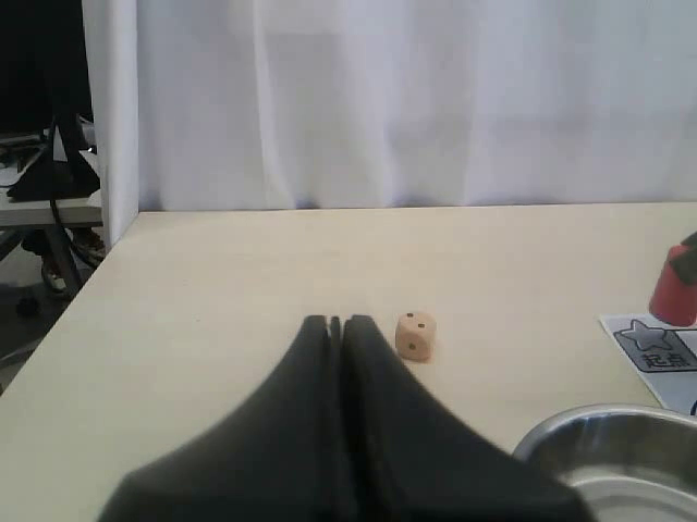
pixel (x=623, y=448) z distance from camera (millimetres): 332
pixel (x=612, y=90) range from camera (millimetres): 632
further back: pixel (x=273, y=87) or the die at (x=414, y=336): pixel (x=273, y=87)
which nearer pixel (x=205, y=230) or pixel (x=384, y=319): pixel (x=384, y=319)
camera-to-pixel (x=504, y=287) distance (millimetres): 527
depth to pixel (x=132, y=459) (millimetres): 355
